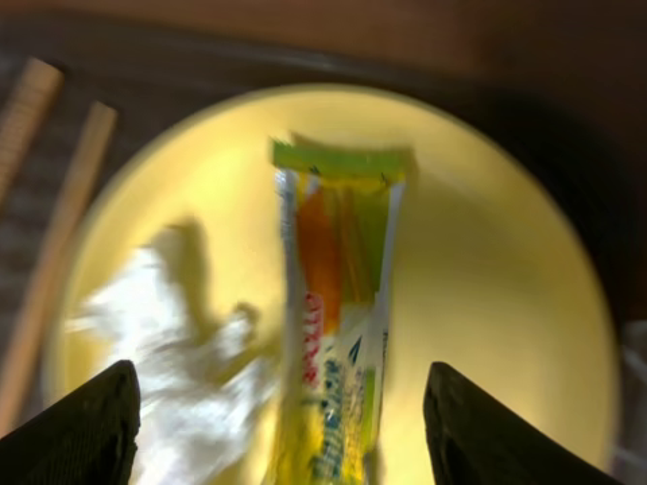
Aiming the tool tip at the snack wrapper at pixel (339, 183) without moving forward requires 2.2 cm to the right and 2.4 cm up.
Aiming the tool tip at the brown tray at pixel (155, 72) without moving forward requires 5.4 cm to the left and 5.9 cm up.
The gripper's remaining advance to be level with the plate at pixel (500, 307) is 5.6 cm.
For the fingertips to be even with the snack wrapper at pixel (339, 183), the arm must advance 8.1 cm.
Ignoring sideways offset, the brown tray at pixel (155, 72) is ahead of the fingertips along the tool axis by 13.4 cm.
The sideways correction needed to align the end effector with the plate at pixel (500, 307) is 7.7 cm to the right.
